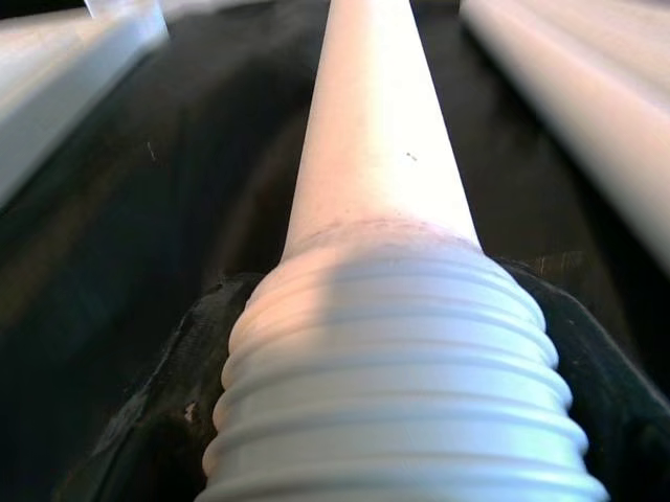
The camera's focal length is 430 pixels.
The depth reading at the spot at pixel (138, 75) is 28.0 centimeters.
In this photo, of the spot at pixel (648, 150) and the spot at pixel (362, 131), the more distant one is the spot at pixel (648, 150).
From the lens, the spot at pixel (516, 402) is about 5.6 centimeters away.
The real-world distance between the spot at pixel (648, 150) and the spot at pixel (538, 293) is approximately 8.8 centimeters.
